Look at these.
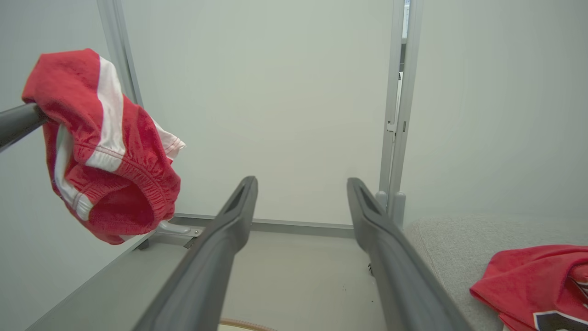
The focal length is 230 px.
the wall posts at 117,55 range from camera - 781 mm
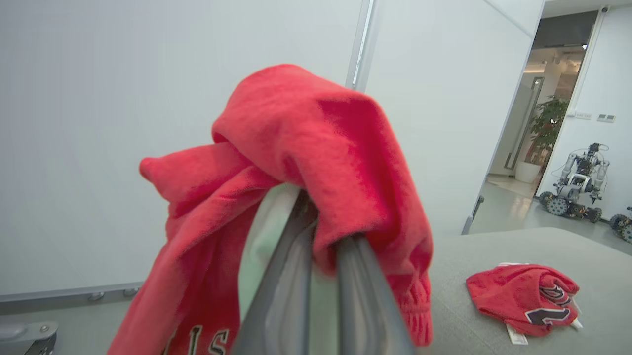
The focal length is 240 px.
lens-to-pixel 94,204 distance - 575 mm
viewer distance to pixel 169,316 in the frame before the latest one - 53 mm
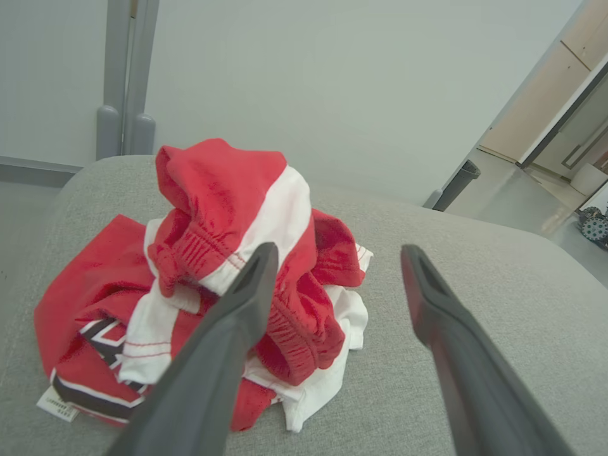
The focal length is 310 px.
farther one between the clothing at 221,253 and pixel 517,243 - pixel 517,243
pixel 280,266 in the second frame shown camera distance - 64 mm
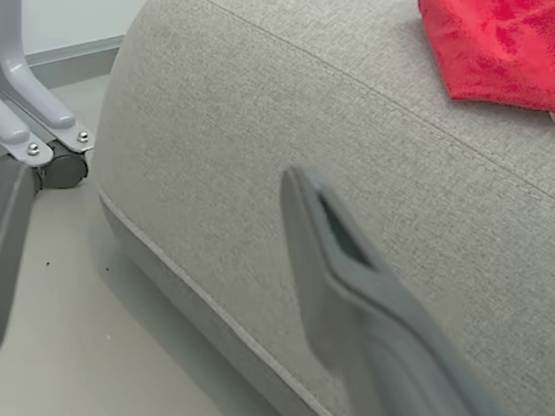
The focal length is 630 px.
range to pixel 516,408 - 372 mm
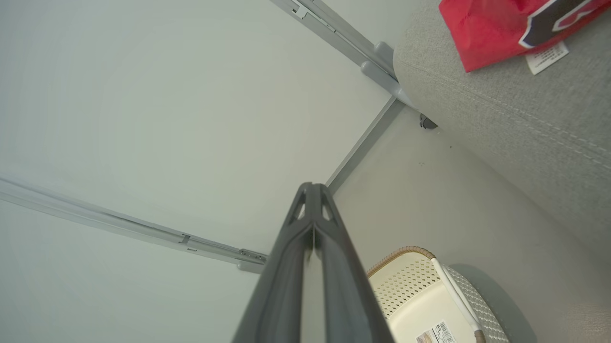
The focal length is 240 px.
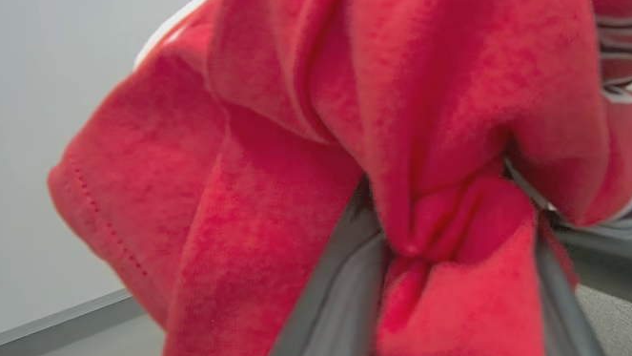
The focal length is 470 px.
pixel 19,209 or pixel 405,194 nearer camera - pixel 405,194
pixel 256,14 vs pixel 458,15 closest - pixel 458,15
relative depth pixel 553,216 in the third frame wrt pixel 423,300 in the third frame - 2592 mm
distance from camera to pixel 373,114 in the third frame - 830 mm
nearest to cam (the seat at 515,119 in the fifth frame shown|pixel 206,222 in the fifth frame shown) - the seat at 515,119 in the fifth frame shown
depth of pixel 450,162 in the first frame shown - 756 mm
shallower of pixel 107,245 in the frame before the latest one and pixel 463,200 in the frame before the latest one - pixel 463,200 in the frame before the latest one
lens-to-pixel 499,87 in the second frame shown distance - 1184 mm
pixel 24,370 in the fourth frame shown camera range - 531 mm
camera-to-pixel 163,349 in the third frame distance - 154 mm
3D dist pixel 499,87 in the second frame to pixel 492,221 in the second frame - 1741 mm
